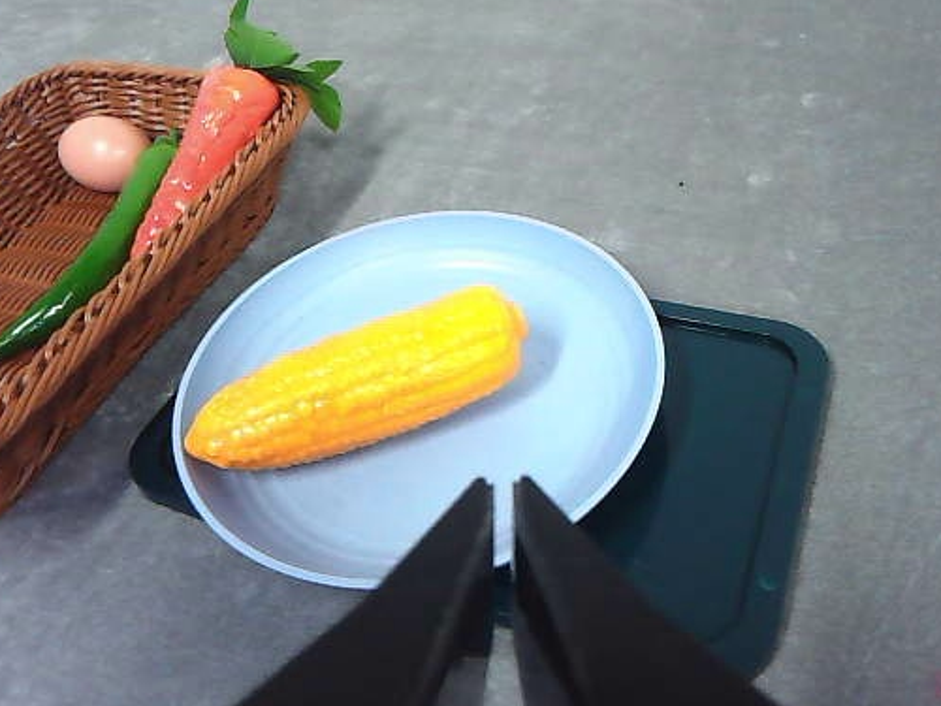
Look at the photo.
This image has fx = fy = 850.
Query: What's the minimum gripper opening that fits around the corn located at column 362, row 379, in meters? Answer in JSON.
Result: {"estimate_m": 0.044}
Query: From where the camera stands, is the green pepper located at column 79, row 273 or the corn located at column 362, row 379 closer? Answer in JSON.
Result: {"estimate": "corn"}
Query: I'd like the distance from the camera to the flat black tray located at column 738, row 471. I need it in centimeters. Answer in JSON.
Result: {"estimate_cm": 32.2}
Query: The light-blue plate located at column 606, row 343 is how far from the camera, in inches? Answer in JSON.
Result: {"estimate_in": 14.3}
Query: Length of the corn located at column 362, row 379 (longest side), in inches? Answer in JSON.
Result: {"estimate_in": 5.4}
